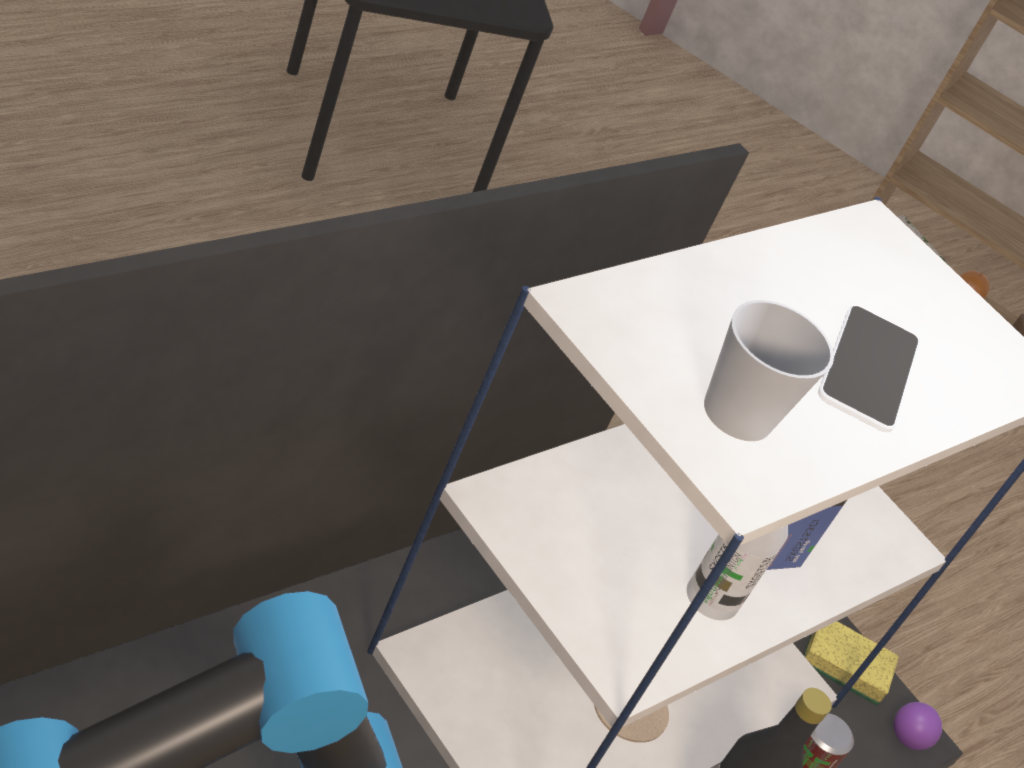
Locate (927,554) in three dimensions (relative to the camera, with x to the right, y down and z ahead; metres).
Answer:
(0.455, 0.187, 1.742)

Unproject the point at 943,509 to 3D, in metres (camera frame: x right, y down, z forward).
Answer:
(0.887, 0.258, 3.270)

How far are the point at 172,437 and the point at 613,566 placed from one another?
51.9 cm

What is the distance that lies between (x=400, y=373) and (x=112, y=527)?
15.07 inches

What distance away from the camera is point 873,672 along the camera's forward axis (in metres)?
1.952

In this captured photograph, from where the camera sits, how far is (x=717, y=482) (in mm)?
1309

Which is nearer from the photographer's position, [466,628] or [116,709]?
[116,709]

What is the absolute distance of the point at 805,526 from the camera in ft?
5.263

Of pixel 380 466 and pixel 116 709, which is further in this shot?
pixel 380 466

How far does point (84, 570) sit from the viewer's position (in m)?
1.842

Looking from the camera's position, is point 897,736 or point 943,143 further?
point 943,143

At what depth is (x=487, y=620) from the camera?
1.837m

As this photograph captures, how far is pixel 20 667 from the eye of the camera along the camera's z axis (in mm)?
1914

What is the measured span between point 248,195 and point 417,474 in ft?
4.335

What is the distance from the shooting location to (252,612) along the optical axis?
1307mm

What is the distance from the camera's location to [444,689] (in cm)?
175.0

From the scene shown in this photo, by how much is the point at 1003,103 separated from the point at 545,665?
2277 millimetres
